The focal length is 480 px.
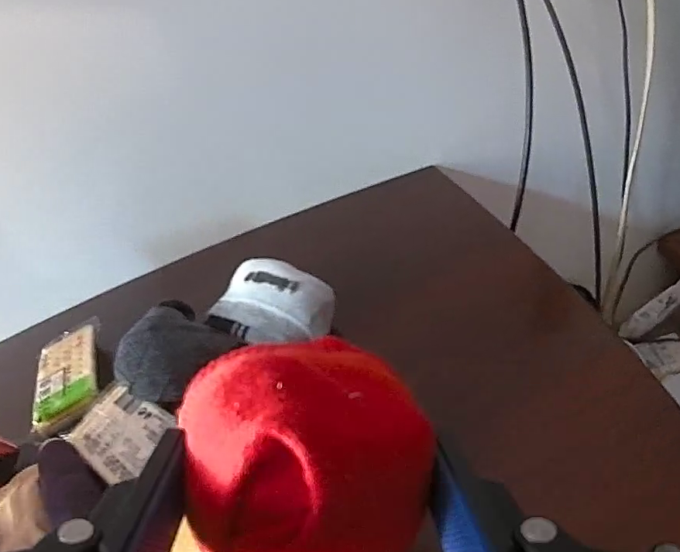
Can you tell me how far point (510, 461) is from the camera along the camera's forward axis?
192mm

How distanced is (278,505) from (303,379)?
2.7 cm

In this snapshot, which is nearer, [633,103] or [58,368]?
[58,368]

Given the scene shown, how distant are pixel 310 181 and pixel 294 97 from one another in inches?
3.30

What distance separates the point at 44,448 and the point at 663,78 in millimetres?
724

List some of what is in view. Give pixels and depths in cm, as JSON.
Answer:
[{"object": "red woolly hat", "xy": [303, 409], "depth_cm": 9.1}]

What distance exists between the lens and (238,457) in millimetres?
88

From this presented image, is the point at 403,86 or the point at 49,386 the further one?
the point at 403,86

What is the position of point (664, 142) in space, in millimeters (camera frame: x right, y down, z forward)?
(431, -184, 505)

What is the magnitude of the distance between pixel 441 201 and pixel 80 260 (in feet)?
1.147

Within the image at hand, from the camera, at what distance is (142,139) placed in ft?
1.273

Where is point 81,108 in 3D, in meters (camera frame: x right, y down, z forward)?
(-0.223, -0.154, 0.357)

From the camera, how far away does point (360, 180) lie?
457mm

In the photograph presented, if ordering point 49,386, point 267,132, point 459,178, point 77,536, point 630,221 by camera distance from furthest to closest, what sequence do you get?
1. point 630,221
2. point 459,178
3. point 267,132
4. point 49,386
5. point 77,536

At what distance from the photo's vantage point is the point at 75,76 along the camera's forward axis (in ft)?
1.120

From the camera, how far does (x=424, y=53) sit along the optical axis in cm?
40.3

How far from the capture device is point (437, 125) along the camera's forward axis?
1.453 ft

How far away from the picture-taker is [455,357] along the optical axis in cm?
25.3
